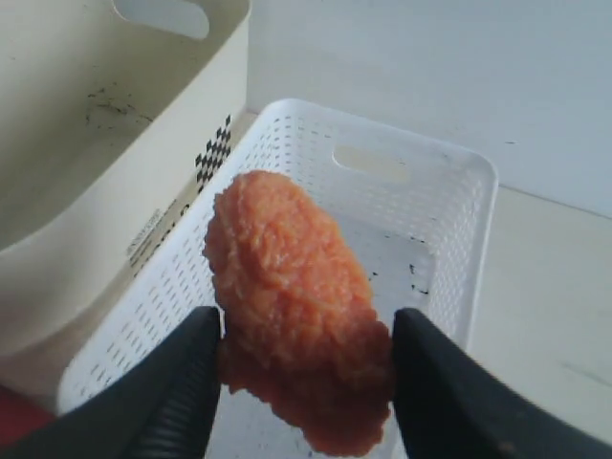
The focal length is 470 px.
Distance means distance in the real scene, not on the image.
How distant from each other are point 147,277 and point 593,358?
27.3 centimetres

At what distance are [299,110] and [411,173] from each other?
0.084 meters

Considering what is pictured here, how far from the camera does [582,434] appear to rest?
0.067 m

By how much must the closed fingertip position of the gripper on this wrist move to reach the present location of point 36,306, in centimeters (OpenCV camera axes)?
(-10.5, 0.3, 6.4)

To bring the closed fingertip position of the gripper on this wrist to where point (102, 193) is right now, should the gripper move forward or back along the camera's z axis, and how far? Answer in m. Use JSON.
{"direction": "forward", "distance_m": 0.065}

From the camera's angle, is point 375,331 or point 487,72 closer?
point 375,331

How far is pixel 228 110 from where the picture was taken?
0.287 meters

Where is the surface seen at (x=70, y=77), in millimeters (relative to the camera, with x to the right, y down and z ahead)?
(-180, -103, 368)

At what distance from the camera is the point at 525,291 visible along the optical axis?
32.6 centimetres

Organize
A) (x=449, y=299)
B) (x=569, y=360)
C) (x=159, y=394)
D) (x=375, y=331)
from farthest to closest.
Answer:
(x=569, y=360) > (x=449, y=299) > (x=375, y=331) > (x=159, y=394)

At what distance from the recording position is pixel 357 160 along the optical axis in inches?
12.59

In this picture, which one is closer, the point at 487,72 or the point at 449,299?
the point at 449,299

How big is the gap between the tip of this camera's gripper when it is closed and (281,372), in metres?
0.019

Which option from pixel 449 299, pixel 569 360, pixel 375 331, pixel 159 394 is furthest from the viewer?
pixel 569 360

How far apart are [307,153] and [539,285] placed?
0.185 meters

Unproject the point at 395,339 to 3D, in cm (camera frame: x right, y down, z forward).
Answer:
(2.1, 3.0, 11.1)

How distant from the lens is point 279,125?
0.313 meters

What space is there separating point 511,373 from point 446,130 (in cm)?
18.1

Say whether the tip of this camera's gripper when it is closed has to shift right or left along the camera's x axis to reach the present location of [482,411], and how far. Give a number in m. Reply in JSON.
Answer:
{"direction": "right", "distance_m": 0.026}

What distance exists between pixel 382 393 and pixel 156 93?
0.338 metres

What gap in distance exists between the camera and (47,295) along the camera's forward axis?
0.183m

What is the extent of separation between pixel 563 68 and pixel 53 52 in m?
0.354

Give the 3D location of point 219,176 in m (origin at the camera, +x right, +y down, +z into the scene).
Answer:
(-0.047, -0.019, 0.260)

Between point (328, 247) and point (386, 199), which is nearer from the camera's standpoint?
point (328, 247)

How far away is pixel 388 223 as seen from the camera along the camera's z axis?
34.3 centimetres

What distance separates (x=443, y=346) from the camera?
0.313 ft

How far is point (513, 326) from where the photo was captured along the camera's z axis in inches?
12.13
